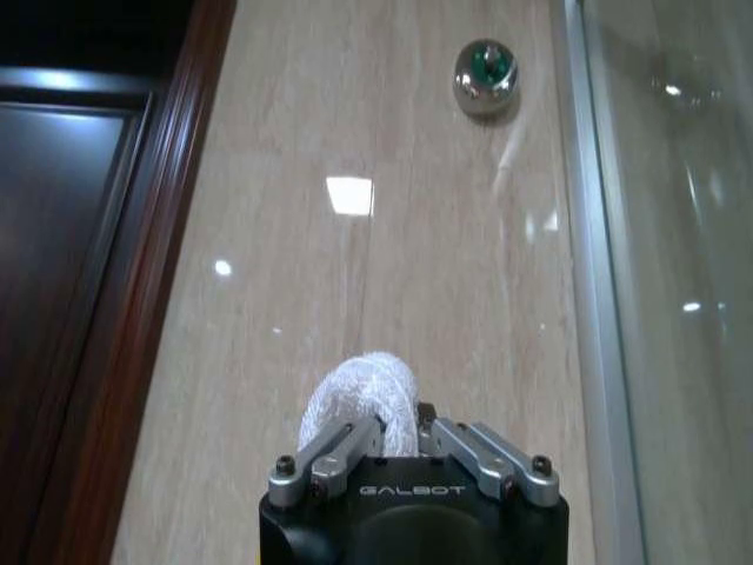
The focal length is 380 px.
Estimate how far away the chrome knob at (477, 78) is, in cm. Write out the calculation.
True size ≈ 8.4 cm
Edge pixels: (453, 78), (517, 78)
Apparent size = 517 - 453 = 64 px
Distance = focal length × true size / apparent size = 380 × 8.4 / 64 = 49.9 cm
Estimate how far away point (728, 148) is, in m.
0.482
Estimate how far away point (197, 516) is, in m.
0.395
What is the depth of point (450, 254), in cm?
46.8
